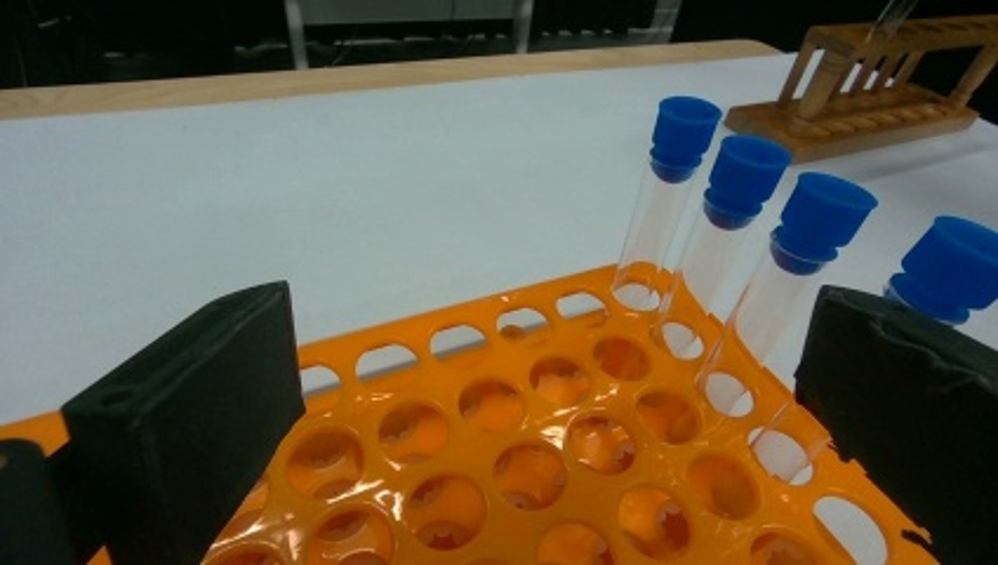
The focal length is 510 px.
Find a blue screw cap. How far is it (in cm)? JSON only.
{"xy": [688, 121], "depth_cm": 13.3}
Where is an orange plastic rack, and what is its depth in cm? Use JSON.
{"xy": [530, 446], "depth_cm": 13.6}
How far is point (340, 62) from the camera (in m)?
1.914
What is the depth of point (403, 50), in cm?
205.8
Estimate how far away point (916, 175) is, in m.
0.383
